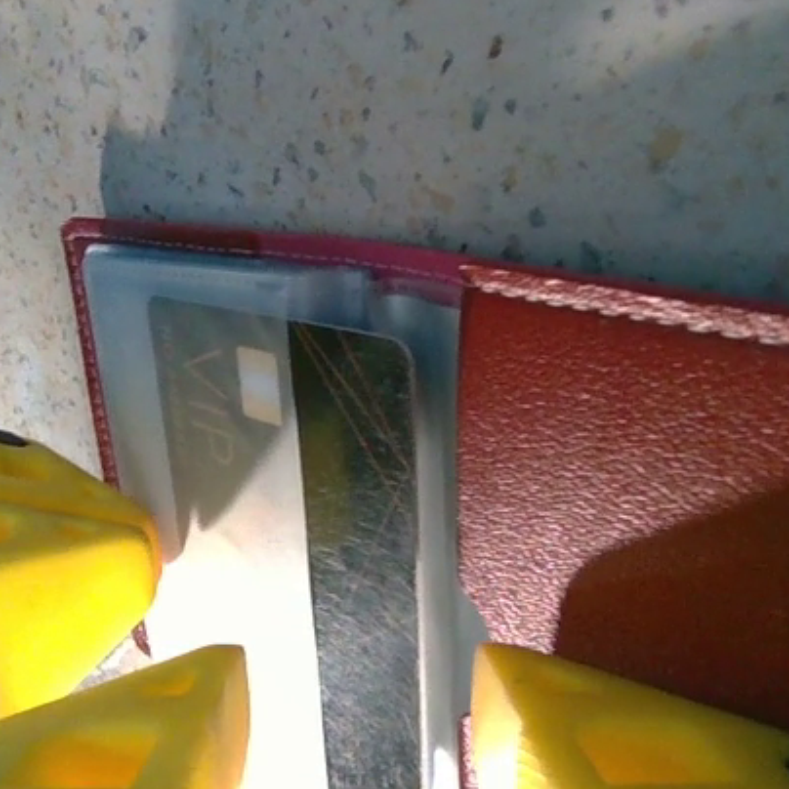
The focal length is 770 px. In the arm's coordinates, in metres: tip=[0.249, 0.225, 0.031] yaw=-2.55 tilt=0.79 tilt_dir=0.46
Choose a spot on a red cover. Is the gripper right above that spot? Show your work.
Red cover: pixel (698, 489)
Where the gripper would land: (424, 636)
Offset right in the picture ≈ 0.029 m
Offset up in the picture ≈ 0.031 m
Picture right, in the arm's axes = (cos(yaw), sin(yaw)) = (cos(-2.55), sin(-2.55)) = (-0.830, -0.558)
Picture up, in the arm's axes = (-sin(yaw), cos(yaw)) = (0.558, -0.830)
Move = offset right × picture right + offset up × picture up = 0.029 × (-0.830, -0.558) + 0.031 × (0.558, -0.830) = (-0.007, -0.042) m
Goal = tip + move = (0.249, 0.225) + (-0.007, -0.042) = (0.242, 0.183) m
Length of the move = √((-0.007)² + (-0.042)²) = 0.043 m
Lined up (within 0.02 m)? 0.043 ≥ 0.02, so no
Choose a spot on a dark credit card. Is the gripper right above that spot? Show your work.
Dark credit card: pixel (366, 567)
Where the gripper would land: (424, 636)
Offset right in the picture ≈ -0.010 m
Offset up in the picture ≈ 0.007 m
Picture right, in the arm's axes = (cos(yaw), sin(yaw)) = (cos(-2.55), sin(-2.55)) = (-0.830, -0.558)
Picture up, in the arm's axes = (-sin(yaw), cos(yaw)) = (0.558, -0.830)
Move = offset right × picture right + offset up × picture up = -0.010 × (-0.830, -0.558) + 0.007 × (0.558, -0.830) = (0.012, 0.000) m
Goal = tip + move = (0.249, 0.225) + (0.012, 0.000) = (0.261, 0.225) m
Length of the move = √(0.012² + 0.000²) = 0.012 m
Lined up (within 0.02 m)? 0.012 < 0.02, so yes
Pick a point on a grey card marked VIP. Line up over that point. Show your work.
Grey card marked VIP: pixel (219, 420)
Where the gripper would land: (424, 636)
Offset right in the picture ≈ -0.041 m
Offset up in the picture ≈ 0.020 m
Picture right, in the arm's axes = (cos(yaw), sin(yaw)) = (cos(-2.55), sin(-2.55)) = (-0.830, -0.558)
Picture up, in the arm's axes = (-sin(yaw), cos(yaw)) = (0.558, -0.830)
Move = offset right × picture right + offset up × picture up = -0.041 × (-0.830, -0.558) + 0.020 × (0.558, -0.830) = (0.045, 0.006) m
Goal = tip + move = (0.249, 0.225) + (0.045, 0.006) = (0.294, 0.231) m
Length of the move = √(0.045² + 0.006²) = 0.045 m
Lined up before moving (within 0.02 m)? 0.045 ≥ 0.02, so no
